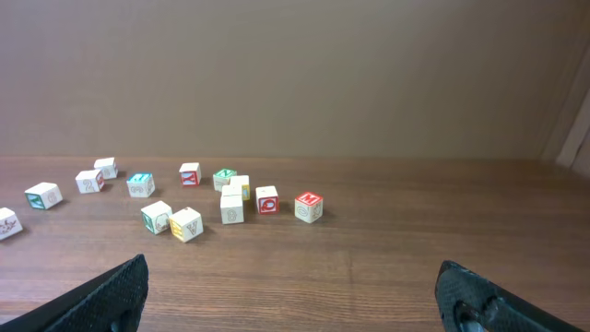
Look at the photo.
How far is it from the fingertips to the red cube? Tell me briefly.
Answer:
About 322 millimetres from the red cube.
